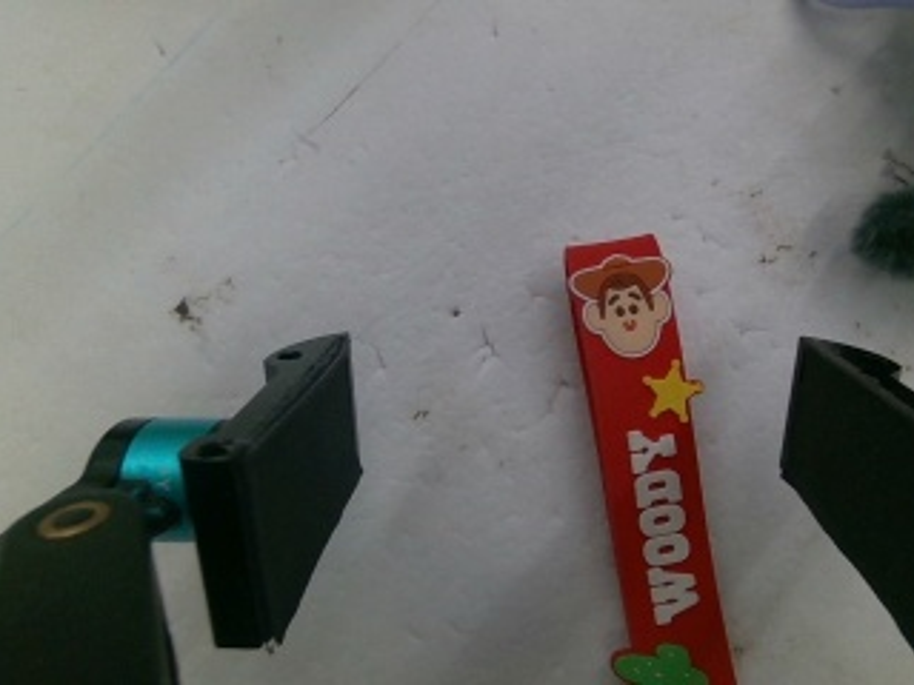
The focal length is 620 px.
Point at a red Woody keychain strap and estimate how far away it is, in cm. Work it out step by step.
Position in the image: (618, 272)
Opposite edges: (602, 470), (696, 459)
Size in the image = √((696 − 602)² + (470 − 459)²) = 95 px
Real size ≈ 1.6 cm
Depth = focal length × real size / size in the image = 620 × 1.6 / 95 = 10.4 cm
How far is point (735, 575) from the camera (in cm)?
11.2
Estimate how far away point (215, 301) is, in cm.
12.0
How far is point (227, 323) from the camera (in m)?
0.119
